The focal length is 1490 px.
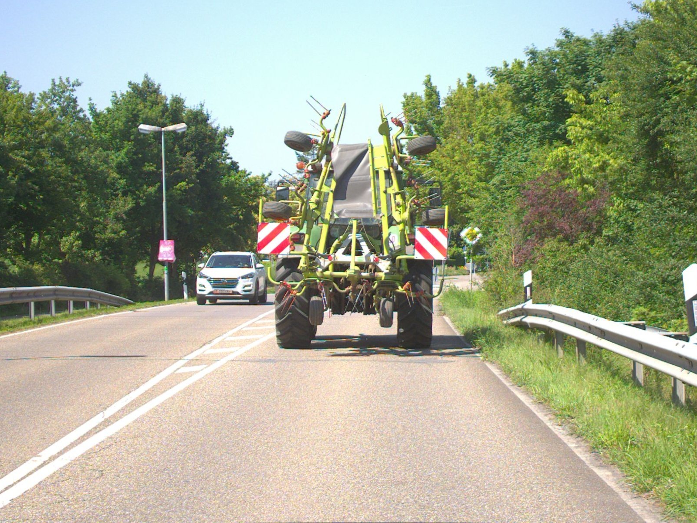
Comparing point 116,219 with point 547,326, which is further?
point 116,219

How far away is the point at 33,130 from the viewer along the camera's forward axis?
183 ft

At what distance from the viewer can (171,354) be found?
809 inches

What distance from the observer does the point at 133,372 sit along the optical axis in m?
17.4

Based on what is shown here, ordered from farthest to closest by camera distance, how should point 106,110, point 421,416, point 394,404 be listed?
point 106,110 > point 394,404 > point 421,416

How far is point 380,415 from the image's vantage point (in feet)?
42.4

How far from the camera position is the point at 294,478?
368 inches

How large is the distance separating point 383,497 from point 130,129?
209ft

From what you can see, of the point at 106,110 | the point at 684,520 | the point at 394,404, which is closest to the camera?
the point at 684,520

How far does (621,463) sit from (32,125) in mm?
48095

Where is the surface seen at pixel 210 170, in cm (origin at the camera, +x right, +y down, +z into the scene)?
(-706, -465, 7655)

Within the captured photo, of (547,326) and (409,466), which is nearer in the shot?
(409,466)

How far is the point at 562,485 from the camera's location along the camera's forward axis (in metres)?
9.07

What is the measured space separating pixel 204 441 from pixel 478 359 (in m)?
9.40

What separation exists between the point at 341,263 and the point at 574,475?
34.3 ft

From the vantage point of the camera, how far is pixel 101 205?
67456 mm

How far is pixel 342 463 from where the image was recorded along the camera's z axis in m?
9.91

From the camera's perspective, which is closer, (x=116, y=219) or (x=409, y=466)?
(x=409, y=466)

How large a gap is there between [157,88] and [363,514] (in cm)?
7067

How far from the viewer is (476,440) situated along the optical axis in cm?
1125

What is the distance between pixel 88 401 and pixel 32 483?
5.02 m

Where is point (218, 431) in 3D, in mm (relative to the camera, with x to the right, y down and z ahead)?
(-1032, 1336, 11832)

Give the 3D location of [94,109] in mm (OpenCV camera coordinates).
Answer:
(-10656, -6331, 62575)
